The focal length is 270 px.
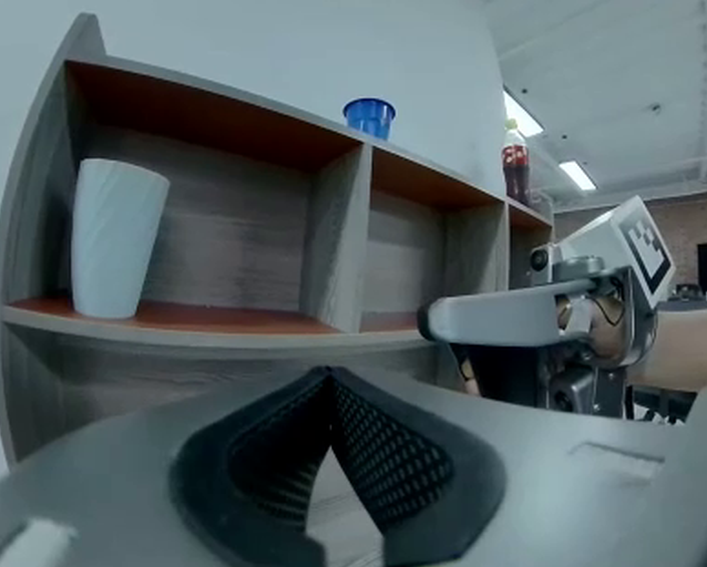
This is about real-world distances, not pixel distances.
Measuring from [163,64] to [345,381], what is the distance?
1.463 feet

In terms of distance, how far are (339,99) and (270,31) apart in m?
0.169

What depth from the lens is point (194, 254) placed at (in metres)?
0.303

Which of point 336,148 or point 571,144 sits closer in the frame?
point 336,148

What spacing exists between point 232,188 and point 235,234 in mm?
60

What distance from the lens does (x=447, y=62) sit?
0.574 meters

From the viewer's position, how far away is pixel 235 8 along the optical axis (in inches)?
11.36

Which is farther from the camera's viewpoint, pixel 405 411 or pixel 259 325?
pixel 259 325

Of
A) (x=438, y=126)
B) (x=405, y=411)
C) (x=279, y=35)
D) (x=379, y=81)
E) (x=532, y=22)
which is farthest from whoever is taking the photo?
(x=532, y=22)

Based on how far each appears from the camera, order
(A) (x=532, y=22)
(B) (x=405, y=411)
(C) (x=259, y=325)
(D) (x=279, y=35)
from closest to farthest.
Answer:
(B) (x=405, y=411) < (C) (x=259, y=325) < (D) (x=279, y=35) < (A) (x=532, y=22)

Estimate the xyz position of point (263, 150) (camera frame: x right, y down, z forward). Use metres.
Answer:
(-0.112, -0.164, 0.304)

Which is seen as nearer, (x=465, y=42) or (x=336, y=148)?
(x=336, y=148)

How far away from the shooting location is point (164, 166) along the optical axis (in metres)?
0.270

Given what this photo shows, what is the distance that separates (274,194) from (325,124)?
13.7cm

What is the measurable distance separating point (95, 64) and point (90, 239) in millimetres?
149

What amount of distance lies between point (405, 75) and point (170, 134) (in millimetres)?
494

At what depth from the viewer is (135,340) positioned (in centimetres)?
17.4

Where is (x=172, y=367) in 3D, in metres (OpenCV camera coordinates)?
(-0.217, 0.110, 0.296)

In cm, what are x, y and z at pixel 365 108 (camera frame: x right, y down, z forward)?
(1.9, -22.7, 31.4)

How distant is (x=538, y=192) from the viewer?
4486 mm

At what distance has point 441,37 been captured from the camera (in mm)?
566

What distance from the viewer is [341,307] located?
29.2 centimetres

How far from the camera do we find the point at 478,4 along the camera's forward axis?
71.9cm
